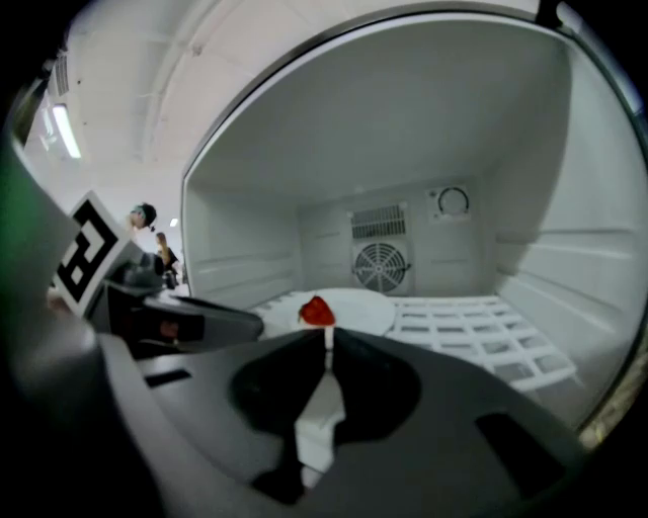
Depth reading at the spot at pixel (436, 194)? (in meters) No need to be exact. Just the number. -> 0.19
From the camera, how far is the spot at pixel (271, 264)? (in meters) No need to be exact. Just the number. -> 0.26
How much extra depth does the spot at pixel (373, 267) have over the spot at pixel (447, 150)? (in meters) No need to be exact. Just the number. -> 0.12
Please report the distance between the lens and the spot at pixel (223, 229). (in meters) No need to be exact. Just the number. -> 0.19
dist the spot at pixel (436, 194) to the spot at pixel (223, 229)? (in meters) No need to be exact. Just the number. -> 0.31
What distance separates the spot at pixel (197, 204) from the camera? (in meters) No need to be exact. Just the number. -> 0.16
